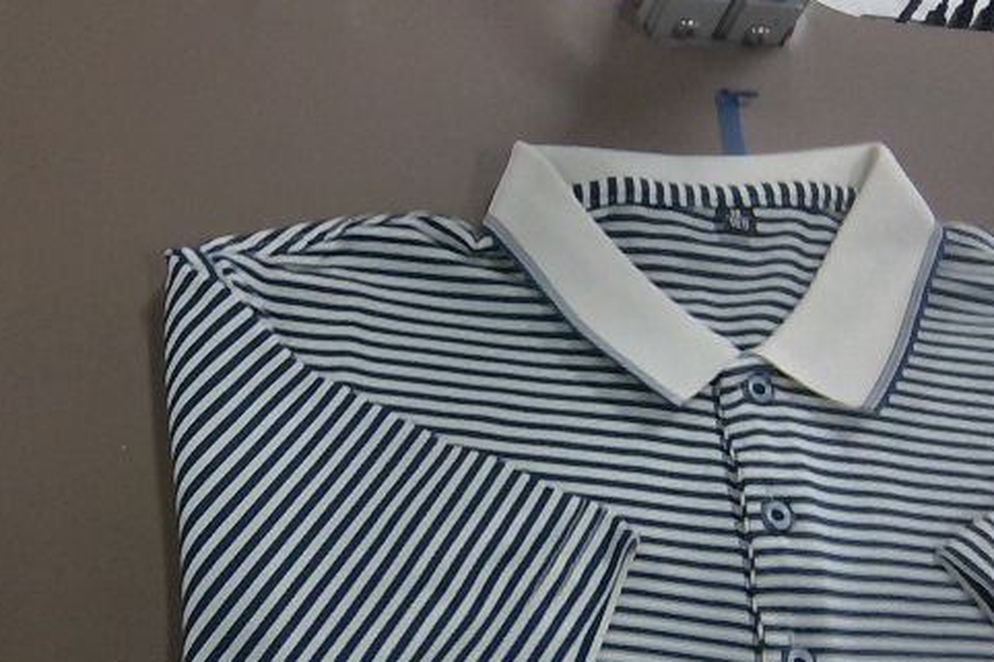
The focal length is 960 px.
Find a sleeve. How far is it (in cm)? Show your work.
Position in the image: (399, 599)
Edges: (184, 596), (600, 633)
Apparent size = sqrt((600 - 184)^2 + (633 - 596)^2) = 418 px
True size: about 13.0 cm
Depth = focal length * true size / apparent size = 960 * 13.0 / 418 = 29.9 cm
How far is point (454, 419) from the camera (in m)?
0.331
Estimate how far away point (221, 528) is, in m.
0.301
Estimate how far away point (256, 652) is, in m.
0.285
